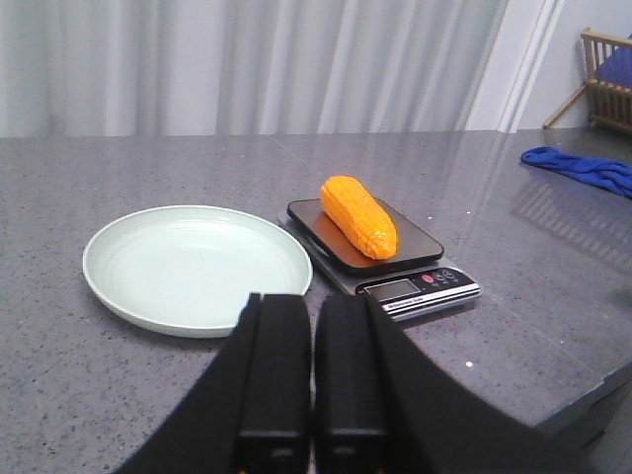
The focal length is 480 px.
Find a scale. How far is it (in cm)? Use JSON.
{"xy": [413, 283], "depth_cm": 47.1}
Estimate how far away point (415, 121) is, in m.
1.076
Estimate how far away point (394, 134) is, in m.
1.035
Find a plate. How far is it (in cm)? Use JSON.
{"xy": [176, 269], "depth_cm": 44.8}
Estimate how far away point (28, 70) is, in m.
0.641
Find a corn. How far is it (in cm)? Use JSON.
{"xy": [350, 204], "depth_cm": 49.5}
